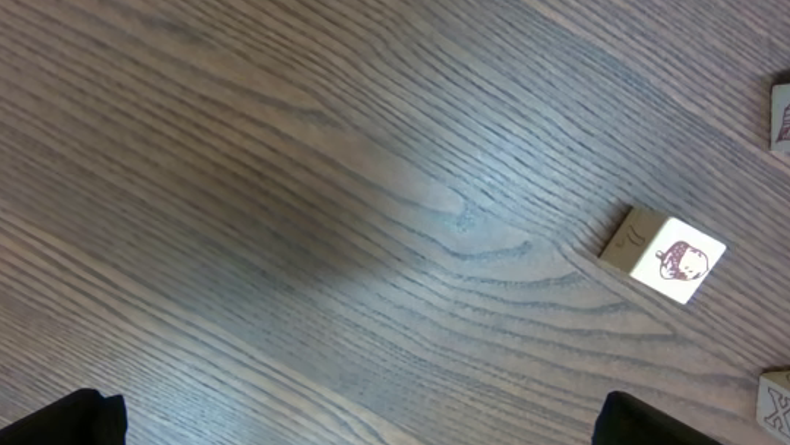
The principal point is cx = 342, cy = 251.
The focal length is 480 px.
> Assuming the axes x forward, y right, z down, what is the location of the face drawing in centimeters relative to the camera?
(20.6, 15.1, 0.6)
